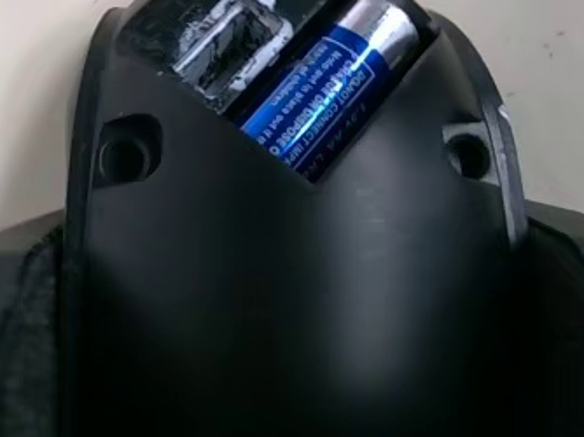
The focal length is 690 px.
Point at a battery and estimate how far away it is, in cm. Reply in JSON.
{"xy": [327, 97], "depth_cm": 8.7}
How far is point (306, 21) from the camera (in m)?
0.092
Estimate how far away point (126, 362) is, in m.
0.077
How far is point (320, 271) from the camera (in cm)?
7.8
